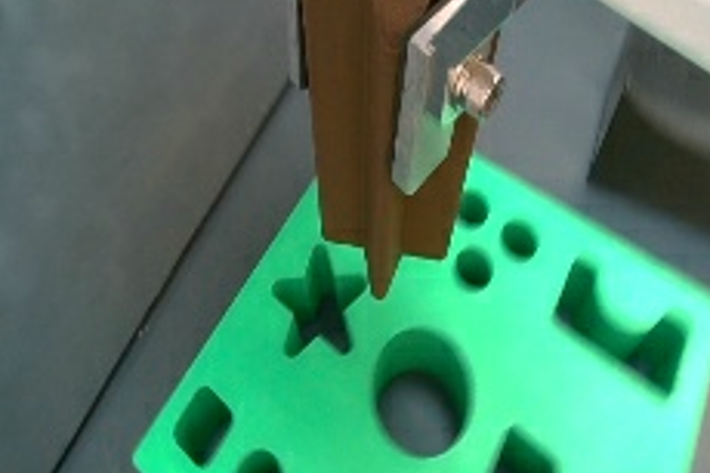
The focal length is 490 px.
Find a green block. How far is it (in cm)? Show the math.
Position in the image: (572, 366)
Opposite edges: (183, 380), (708, 380)
Apparent size = 708 - 183 = 525 px
Real size ≈ 27.4 cm
Distance = focal length × real size / apparent size = 490 × 27.4 / 525 = 25.6 cm
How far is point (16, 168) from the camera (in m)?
0.292
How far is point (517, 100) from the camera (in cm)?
39.5
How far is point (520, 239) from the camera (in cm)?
30.0
